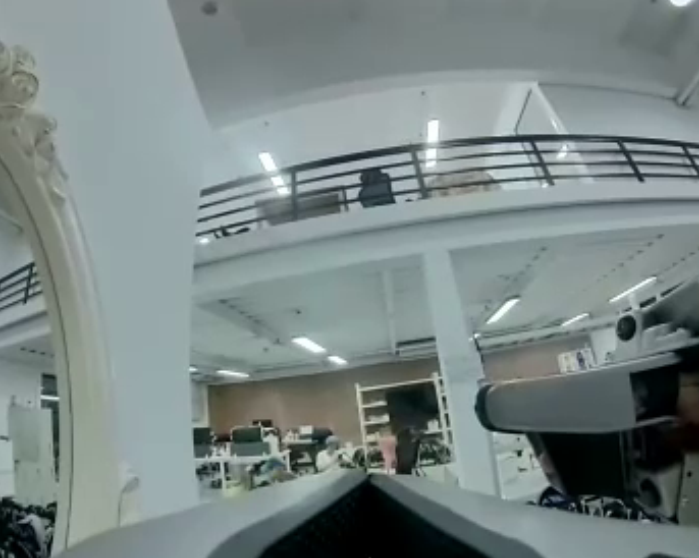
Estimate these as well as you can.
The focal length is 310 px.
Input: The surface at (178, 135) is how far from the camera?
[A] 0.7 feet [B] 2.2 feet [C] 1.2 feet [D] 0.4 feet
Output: [B]
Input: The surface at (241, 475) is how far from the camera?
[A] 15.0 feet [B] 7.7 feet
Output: [A]
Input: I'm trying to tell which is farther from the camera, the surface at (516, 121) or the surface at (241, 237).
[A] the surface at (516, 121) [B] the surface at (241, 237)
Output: [A]
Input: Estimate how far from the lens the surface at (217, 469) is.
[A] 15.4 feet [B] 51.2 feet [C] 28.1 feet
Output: [A]
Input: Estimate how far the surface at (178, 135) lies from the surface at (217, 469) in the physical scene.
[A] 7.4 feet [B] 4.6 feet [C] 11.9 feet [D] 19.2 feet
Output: [D]
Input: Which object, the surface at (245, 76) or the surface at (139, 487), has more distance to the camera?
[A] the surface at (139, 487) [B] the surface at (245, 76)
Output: [B]
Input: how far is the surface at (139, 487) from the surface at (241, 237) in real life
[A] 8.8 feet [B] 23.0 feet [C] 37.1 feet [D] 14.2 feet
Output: [A]
